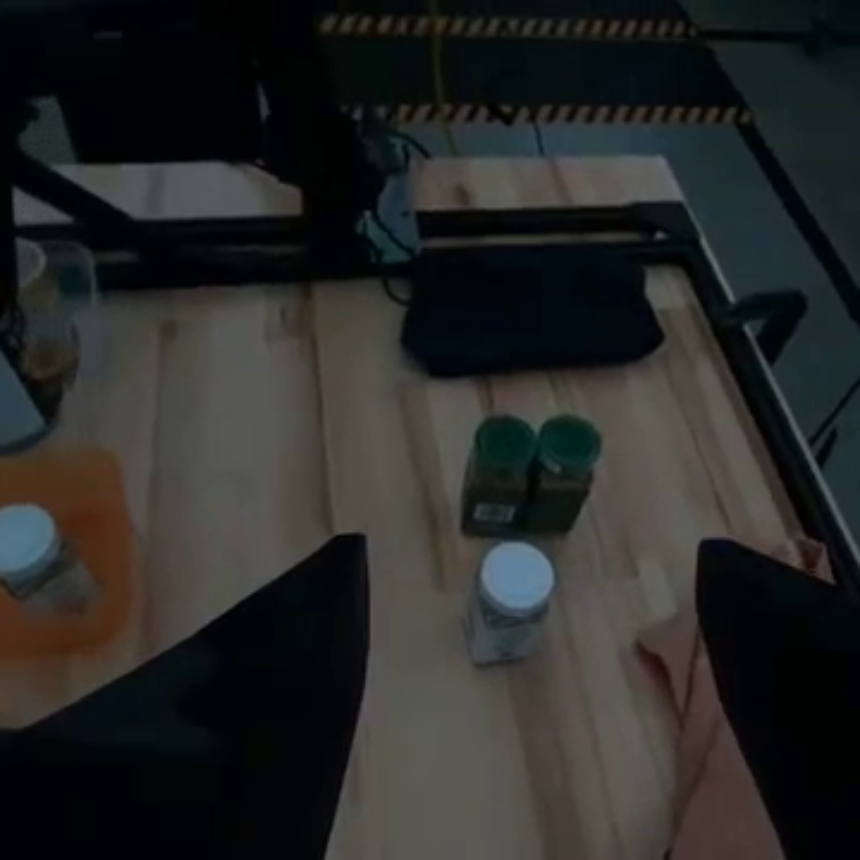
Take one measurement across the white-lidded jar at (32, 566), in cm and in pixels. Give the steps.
True size ≈ 4.0 cm
Opposite edges: (10, 589), (61, 538)
Apparent size = √((61 − 10)² + (589 − 538)²) = 72 px
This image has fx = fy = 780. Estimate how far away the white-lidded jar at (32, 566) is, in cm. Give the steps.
Depth = focal length × true size / apparent size = 780 × 4.0 / 72 = 43.3 cm
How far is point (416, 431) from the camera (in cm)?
66.9
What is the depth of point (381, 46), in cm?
260.9
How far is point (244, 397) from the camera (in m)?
0.668
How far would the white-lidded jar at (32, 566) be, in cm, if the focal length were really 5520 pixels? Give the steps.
Depth = focal length × true size / apparent size = 5520 × 4.0 / 72 = 306.7 cm
